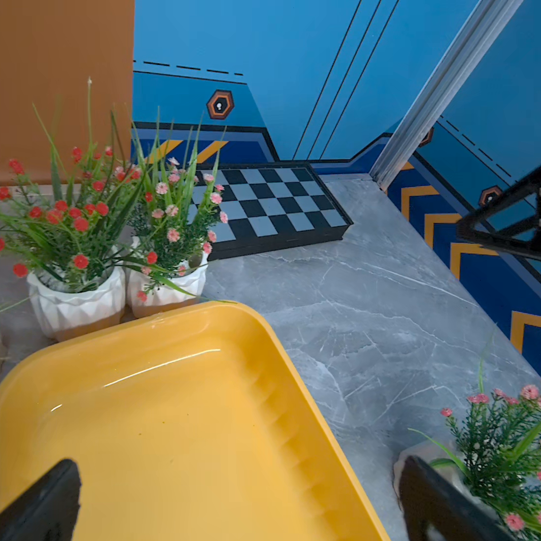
### how much further does the gripper need to advance to be level with the shallow yellow plastic storage box @ (224, 497)
Report lengths in centimetres. No need to be exact.
Around 13cm to go.

### To get the tool pointing straight at the shallow yellow plastic storage box @ (224, 497), which way do I go and by how much? Report lengths in centimetres. No need to be exact.
2cm left and 21cm down, then it's aligned.

